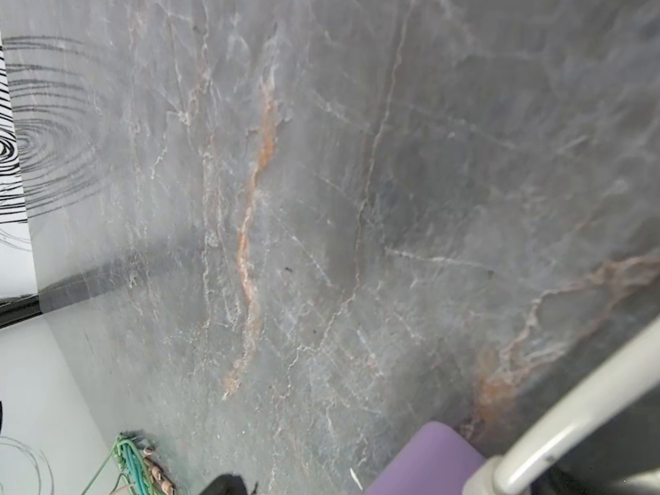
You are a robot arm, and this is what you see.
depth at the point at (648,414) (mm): 65
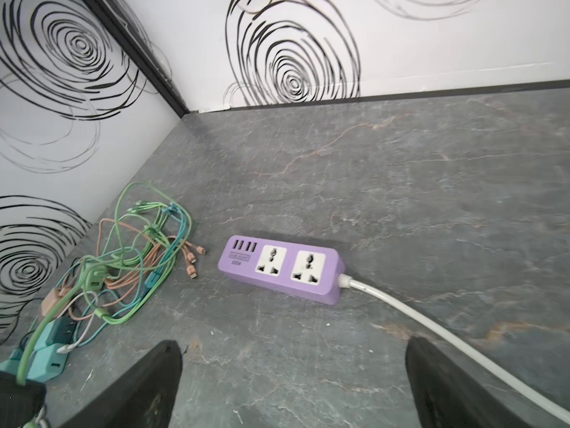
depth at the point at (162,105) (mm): 751
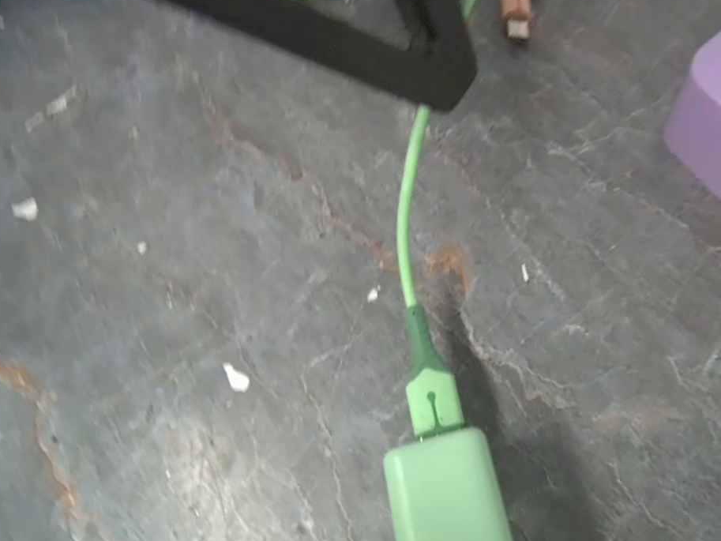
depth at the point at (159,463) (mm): 187
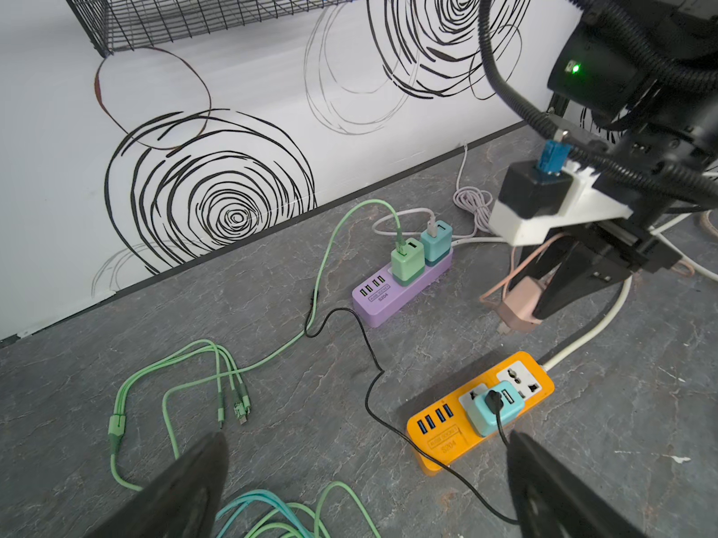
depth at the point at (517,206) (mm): 196
